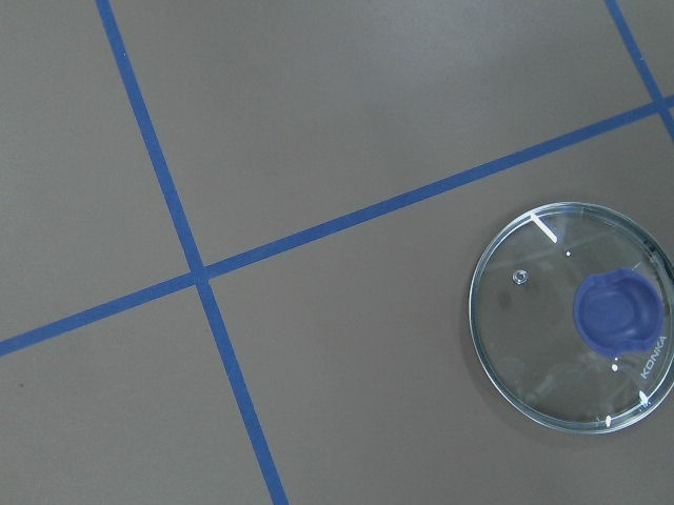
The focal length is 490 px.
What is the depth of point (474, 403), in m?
0.361
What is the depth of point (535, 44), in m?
0.406
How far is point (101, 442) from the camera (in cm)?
33.7
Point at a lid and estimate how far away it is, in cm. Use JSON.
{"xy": [581, 326], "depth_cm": 32.1}
